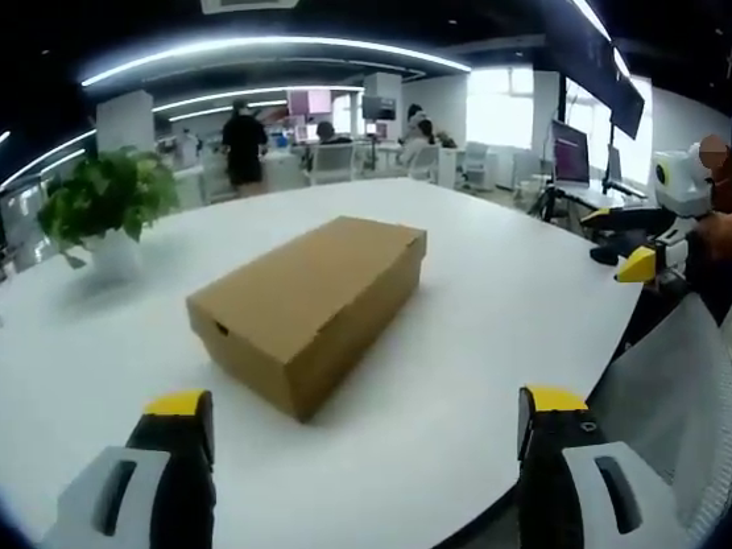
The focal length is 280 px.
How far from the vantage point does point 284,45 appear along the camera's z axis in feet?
11.281

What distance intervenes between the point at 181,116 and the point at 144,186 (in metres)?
6.176

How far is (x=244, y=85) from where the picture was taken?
4652 mm

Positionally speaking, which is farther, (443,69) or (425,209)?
(443,69)

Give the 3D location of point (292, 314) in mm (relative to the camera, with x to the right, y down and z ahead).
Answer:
(-63, 35, 232)

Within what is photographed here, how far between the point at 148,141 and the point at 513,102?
7039mm

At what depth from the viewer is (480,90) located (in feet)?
14.647

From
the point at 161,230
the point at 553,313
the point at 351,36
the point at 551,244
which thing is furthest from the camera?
the point at 351,36

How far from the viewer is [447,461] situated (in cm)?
19.3

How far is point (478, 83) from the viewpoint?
4452 millimetres

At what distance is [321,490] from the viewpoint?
172 millimetres

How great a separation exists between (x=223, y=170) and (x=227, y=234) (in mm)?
2612

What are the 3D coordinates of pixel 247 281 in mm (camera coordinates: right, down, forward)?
(-127, 8, 281)

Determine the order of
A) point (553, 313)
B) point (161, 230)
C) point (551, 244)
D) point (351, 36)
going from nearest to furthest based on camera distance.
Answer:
point (553, 313)
point (551, 244)
point (161, 230)
point (351, 36)

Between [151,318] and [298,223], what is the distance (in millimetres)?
457

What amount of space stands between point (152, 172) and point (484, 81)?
6.099 m

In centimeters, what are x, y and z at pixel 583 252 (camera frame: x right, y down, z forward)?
(56.6, -5.4, 56.2)

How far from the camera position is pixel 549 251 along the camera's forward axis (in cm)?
56.7

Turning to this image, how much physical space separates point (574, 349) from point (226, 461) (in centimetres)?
42.6

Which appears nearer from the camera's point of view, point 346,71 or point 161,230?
point 161,230

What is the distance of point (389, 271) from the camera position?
0.315 meters

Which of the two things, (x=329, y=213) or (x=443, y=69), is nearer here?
(x=329, y=213)

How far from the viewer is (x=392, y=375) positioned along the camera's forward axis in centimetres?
28.6
